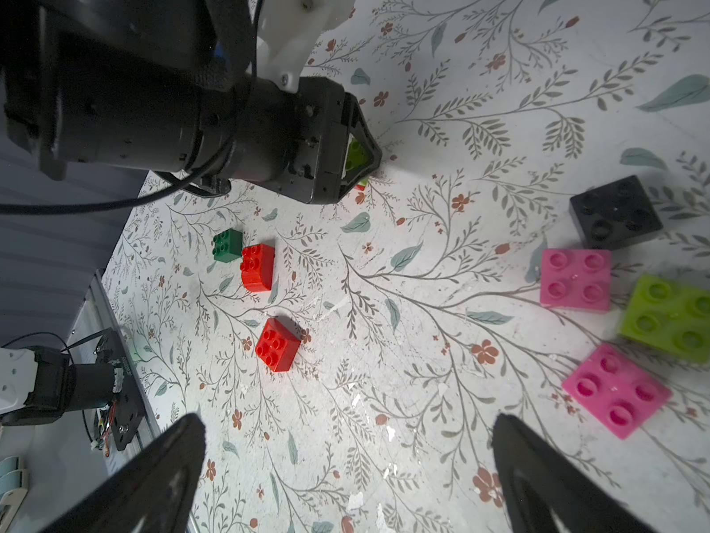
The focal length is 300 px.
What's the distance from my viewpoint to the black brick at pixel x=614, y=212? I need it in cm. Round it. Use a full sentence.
From the lens, the black brick at pixel x=614, y=212 is about 17 cm away.
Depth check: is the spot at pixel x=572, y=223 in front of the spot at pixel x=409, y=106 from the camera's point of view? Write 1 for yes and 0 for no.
1
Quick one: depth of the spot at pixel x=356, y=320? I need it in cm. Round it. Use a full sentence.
The z-distance from the camera to the spot at pixel x=356, y=320 is 27 cm.
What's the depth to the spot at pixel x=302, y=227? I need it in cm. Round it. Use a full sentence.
The photo places the spot at pixel x=302, y=227 at a depth of 33 cm.
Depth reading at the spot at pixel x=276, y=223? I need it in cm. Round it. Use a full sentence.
By my estimate, the spot at pixel x=276, y=223 is 36 cm from the camera.
